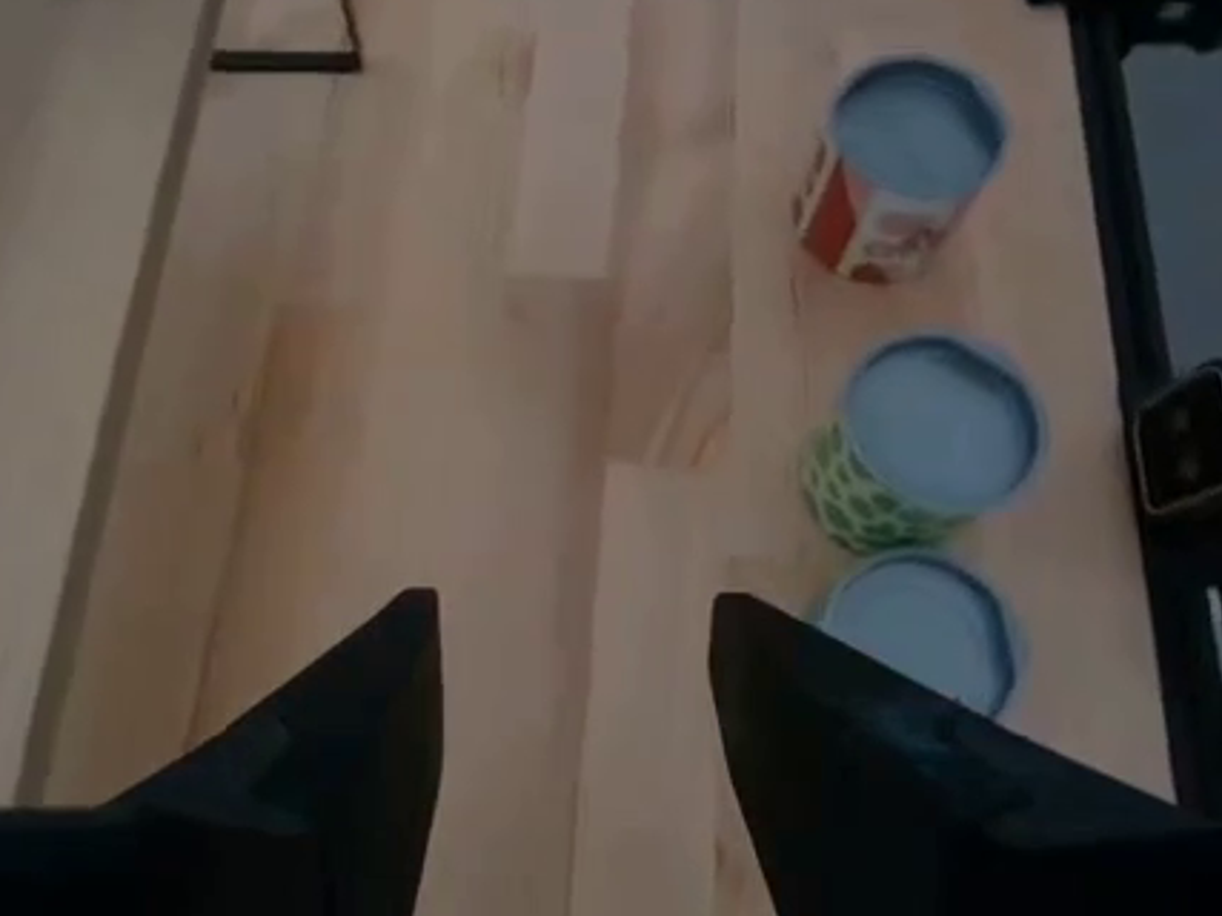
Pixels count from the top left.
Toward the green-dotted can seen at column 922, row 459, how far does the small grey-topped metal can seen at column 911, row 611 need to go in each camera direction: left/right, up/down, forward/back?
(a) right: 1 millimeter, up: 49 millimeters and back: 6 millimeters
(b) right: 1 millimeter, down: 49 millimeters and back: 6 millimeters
a

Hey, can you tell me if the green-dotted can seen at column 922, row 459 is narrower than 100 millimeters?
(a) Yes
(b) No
a

